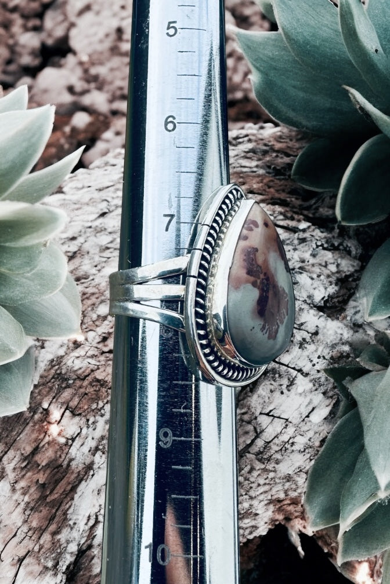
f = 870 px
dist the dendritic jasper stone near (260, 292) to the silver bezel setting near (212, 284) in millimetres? Close to 7 mm.
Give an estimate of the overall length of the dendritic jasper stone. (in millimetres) I'd say 24 mm.
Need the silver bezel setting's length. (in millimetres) 28 mm end to end.
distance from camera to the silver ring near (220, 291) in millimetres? Approximately 123 mm.
